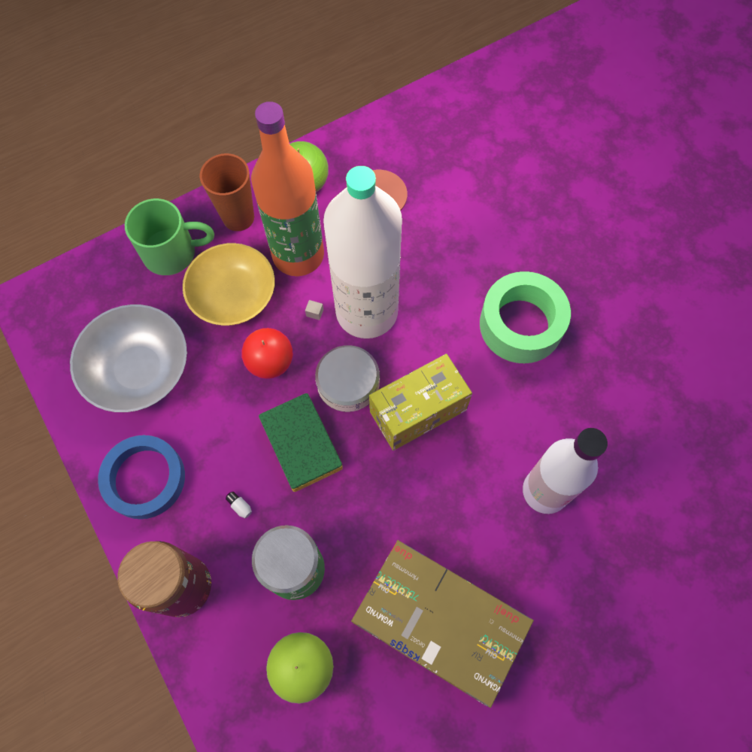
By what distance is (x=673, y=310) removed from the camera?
106.4 centimetres

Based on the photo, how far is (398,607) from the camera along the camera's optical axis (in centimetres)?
88.1

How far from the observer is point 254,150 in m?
1.896

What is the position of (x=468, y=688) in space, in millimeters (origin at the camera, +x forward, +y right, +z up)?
(849, 103, -351)

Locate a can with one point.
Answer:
(288, 562)

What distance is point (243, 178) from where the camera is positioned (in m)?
1.066

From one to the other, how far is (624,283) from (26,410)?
50.34 inches

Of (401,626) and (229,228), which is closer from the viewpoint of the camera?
(401,626)

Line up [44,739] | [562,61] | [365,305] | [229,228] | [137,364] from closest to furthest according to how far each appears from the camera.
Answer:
1. [365,305]
2. [137,364]
3. [229,228]
4. [562,61]
5. [44,739]

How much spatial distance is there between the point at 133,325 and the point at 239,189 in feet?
0.780

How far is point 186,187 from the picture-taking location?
1859 millimetres

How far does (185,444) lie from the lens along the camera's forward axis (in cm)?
100.1

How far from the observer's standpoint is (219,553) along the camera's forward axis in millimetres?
951

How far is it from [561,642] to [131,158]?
1.551m

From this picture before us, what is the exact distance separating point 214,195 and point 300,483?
0.402 m

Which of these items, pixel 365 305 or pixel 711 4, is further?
pixel 711 4

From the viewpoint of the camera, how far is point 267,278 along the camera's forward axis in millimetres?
1067

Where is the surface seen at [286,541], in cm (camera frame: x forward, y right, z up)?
(84.6, -10.0, -18.5)
